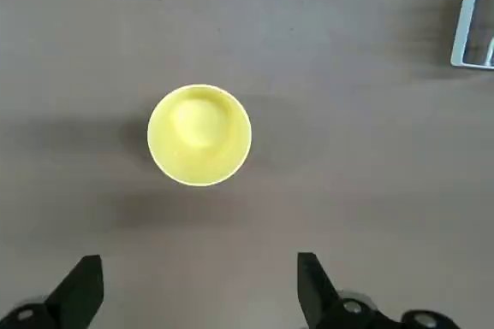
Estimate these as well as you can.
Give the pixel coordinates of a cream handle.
Not in the image
From what the wrist cam shows, up or down to be dead-on the yellow IKEA cup @ (200,137)?
Up
